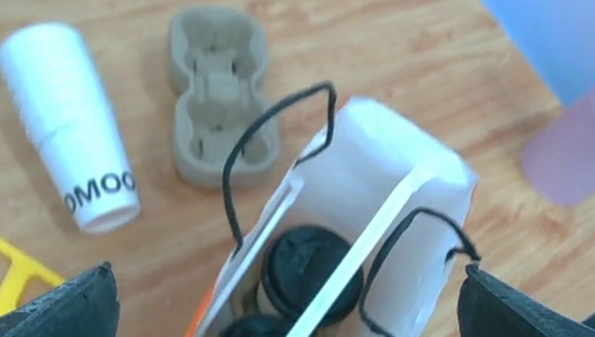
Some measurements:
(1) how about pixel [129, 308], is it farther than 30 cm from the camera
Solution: yep
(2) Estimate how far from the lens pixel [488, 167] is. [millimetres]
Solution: 782 mm
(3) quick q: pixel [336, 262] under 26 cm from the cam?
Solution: nope
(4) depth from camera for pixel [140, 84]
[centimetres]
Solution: 69.1 cm
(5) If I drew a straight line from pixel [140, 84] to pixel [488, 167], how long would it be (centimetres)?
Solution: 45.3 cm
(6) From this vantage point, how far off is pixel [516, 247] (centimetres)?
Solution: 73.1 cm
